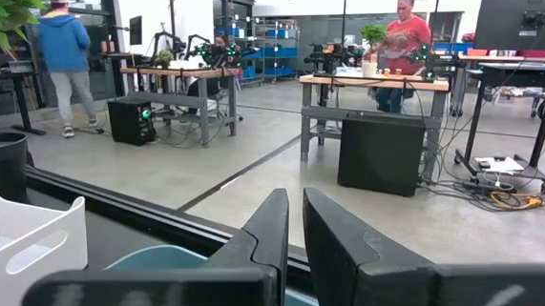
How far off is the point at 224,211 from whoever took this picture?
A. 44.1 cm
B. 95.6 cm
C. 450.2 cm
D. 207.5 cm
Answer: D. 207.5 cm
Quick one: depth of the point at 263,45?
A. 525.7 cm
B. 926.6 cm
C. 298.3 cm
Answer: A. 525.7 cm
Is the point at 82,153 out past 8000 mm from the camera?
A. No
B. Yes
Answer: A. No
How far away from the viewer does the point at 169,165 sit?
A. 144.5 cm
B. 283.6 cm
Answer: B. 283.6 cm
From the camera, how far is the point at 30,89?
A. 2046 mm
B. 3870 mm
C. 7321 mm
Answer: B. 3870 mm
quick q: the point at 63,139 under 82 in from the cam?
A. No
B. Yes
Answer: A. No
